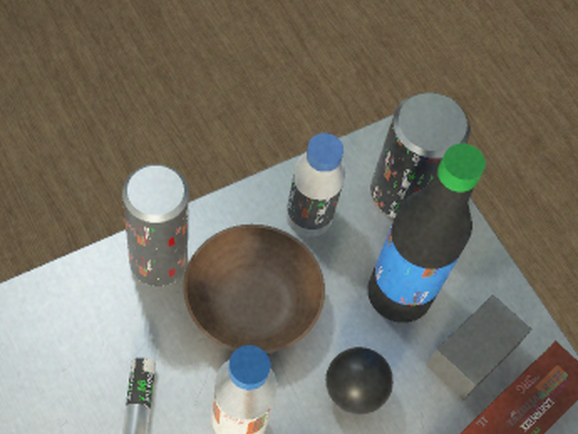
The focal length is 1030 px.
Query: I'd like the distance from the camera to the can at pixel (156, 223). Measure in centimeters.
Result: 81.1
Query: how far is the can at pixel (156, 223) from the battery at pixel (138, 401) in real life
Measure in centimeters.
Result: 15.6
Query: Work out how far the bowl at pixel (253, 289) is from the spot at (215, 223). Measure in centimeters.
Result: 7.6
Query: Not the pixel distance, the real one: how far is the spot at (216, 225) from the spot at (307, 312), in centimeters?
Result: 12.4
